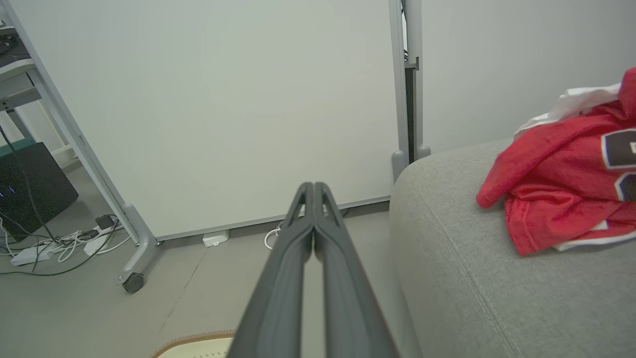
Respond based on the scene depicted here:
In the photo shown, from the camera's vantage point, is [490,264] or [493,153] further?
[493,153]

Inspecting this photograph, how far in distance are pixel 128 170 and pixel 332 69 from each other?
0.73 metres

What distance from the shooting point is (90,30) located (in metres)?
0.60

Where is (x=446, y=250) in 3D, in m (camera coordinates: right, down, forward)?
(0.160, 0.088, 0.292)

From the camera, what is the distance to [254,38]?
61.6cm

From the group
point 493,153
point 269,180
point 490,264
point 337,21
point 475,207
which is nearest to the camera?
point 490,264

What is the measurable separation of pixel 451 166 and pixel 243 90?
1.829 feet

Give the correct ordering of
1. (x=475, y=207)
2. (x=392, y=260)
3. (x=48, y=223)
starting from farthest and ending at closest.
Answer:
1. (x=48, y=223)
2. (x=392, y=260)
3. (x=475, y=207)

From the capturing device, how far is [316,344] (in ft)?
1.76

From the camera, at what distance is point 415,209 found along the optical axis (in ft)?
1.27

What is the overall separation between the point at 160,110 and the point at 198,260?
0.53 meters

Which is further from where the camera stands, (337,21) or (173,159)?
(173,159)

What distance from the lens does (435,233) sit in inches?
12.74

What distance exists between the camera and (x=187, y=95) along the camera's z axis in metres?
0.68

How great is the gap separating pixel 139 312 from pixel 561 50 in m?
1.42

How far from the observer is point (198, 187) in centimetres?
82.6

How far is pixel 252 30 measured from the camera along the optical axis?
60.7 cm

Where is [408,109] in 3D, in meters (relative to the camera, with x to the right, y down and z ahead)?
(0.275, -0.203, 0.717)

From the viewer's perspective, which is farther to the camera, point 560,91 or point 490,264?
point 560,91

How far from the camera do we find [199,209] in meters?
0.87

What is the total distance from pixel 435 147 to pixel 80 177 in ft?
10.11

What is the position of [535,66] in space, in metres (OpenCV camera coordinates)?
(0.602, -0.305, 0.630)

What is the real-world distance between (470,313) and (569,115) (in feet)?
0.72
